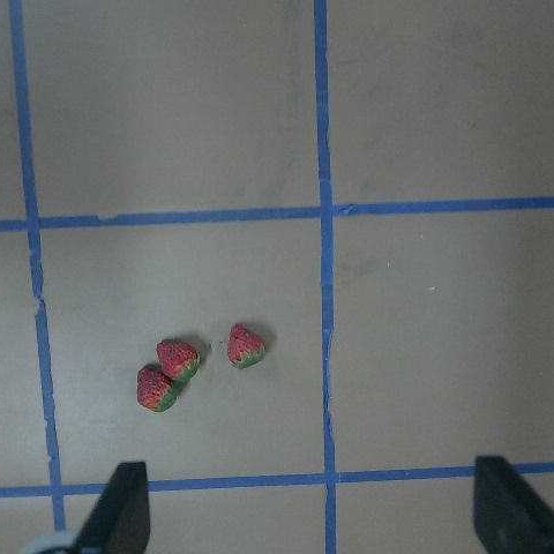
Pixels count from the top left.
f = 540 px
**Determine whether the gripper is lined up with the strawberry seen at <246, 346> to a tolerance of 0.02 metres. Reply YES or NO.**
NO

**What is the depth value of the strawberry seen at <246, 346> (metres)? Just the number.**
0.435

